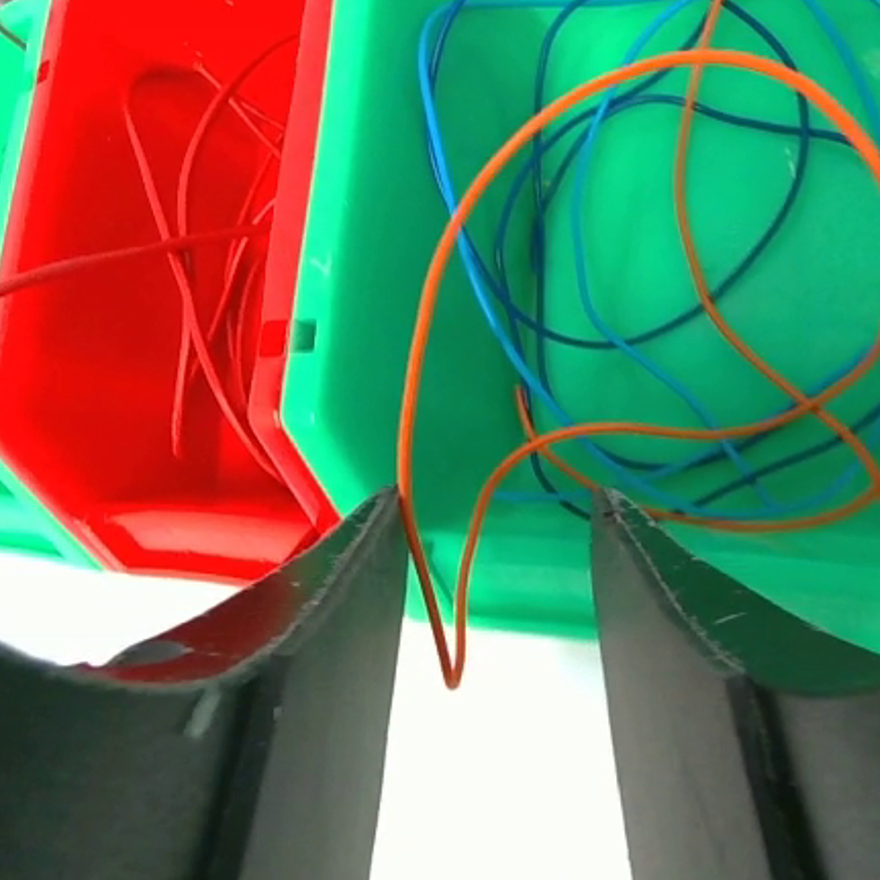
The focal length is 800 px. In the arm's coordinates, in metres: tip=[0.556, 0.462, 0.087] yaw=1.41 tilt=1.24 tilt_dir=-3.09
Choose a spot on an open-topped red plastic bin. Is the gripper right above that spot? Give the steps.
Open-topped red plastic bin: pixel (197, 7)
Spot straight below the gripper: (534, 516)
Offset right in the picture ≈ -0.102 m
Offset up in the picture ≈ 0.162 m
Picture right, in the arm's axes = (cos(yaw), sin(yaw)) = (cos(1.41), sin(1.41)) = (0.160, 0.987)
Picture up, in the arm's axes = (-sin(yaw), cos(yaw)) = (-0.987, 0.160)
Move = offset right * picture right + offset up * picture up = -0.102 * (0.160, 0.987) + 0.162 * (-0.987, 0.160) = (-0.176, -0.075) m
New position = tip + move = (0.556, 0.462) + (-0.176, -0.075) = (0.380, 0.387) m
Distance to move = sqrt((-0.176)^2 + (-0.075)^2) = 0.191 m
Lined up (within 0.02 m)? 0.191 >= 0.02, so no
